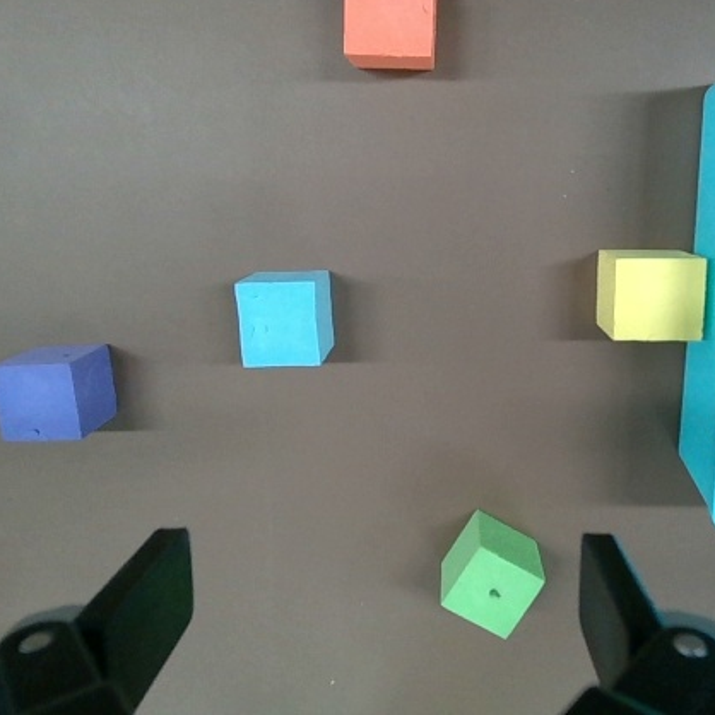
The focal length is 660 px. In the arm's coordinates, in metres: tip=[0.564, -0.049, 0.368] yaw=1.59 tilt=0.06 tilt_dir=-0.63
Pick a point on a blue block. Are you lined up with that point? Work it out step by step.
Blue block: at (52, 390)
Where the gripper would land: (432, 307)
Offset right in the image ≈ -0.284 m
Offset up in the image ≈ -0.051 m
Image right, in the arm's axes = (cos(yaw), sin(yaw)) = (cos(1.59), sin(1.59)) = (-0.019, 1.000)
Image up, in the arm's axes = (-sin(yaw), cos(yaw)) = (-1.000, -0.019)
Move = offset right * image right + offset up * image up = -0.284 * (-0.019, 1.000) + (-0.051) * (-1.000, -0.019) = (0.056, -0.283) m
New position = tip + move = (0.564, -0.049) + (0.056, -0.283) = (0.620, -0.332) m
Distance to move = sqrt(0.056^2 + (-0.283)^2) = 0.288 m
Lined up (within 0.02 m)? 0.288 >= 0.02, so no
